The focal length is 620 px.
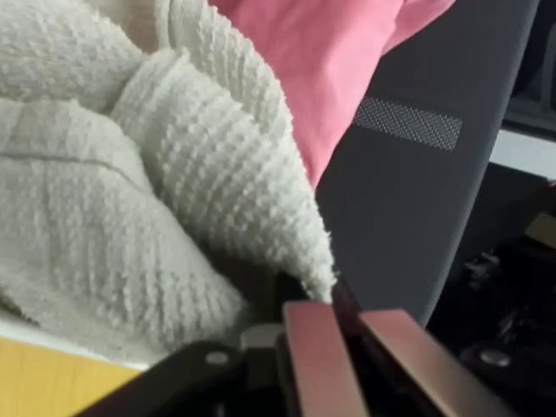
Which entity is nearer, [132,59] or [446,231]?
[132,59]

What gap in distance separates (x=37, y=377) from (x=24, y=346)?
0.108ft

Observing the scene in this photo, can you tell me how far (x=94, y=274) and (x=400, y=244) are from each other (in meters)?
0.49

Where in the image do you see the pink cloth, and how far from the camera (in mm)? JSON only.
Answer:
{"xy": [315, 27], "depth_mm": 305}

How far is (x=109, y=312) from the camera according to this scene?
13.8 centimetres

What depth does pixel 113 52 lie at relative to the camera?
5.78 inches

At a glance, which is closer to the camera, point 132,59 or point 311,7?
point 132,59

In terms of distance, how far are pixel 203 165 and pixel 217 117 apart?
0.038ft

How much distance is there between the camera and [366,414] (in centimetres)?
9.7

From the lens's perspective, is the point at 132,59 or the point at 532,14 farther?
the point at 532,14

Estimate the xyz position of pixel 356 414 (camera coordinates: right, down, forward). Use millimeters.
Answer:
(12, 31, 96)

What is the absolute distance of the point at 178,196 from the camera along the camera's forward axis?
145 mm

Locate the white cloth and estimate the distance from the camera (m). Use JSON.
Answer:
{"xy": [36, 172], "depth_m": 0.134}

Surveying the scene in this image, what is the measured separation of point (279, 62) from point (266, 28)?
0.064 feet

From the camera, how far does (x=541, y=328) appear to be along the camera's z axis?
506.7 cm

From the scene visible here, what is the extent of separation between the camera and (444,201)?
0.59 metres

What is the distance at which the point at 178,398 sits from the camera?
0.338 feet

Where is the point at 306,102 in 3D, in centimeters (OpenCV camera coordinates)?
(1.2, -5.0, 30.0)

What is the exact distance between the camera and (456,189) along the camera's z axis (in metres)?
0.59
